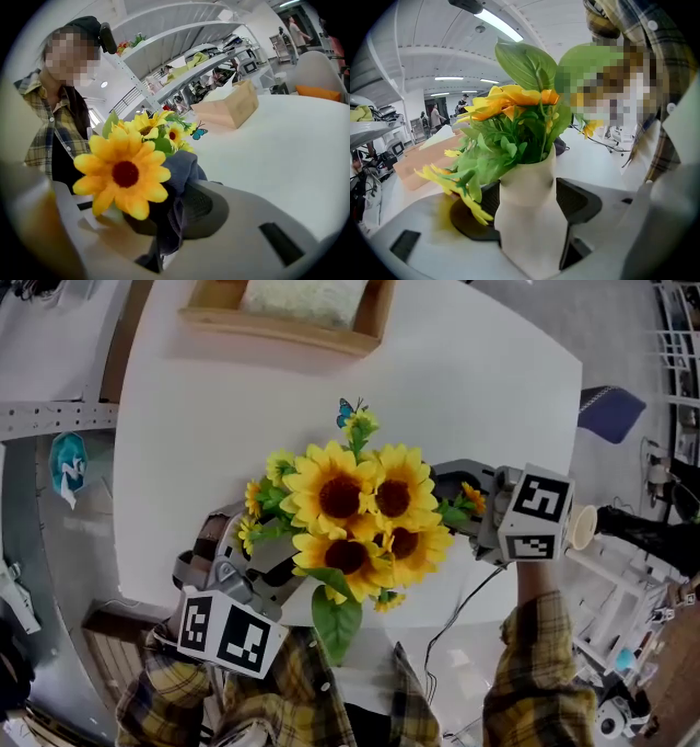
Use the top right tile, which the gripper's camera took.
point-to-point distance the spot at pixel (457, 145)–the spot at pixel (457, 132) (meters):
0.116
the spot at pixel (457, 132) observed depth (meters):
0.261
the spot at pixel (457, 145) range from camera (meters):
0.185
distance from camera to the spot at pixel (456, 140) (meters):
0.181
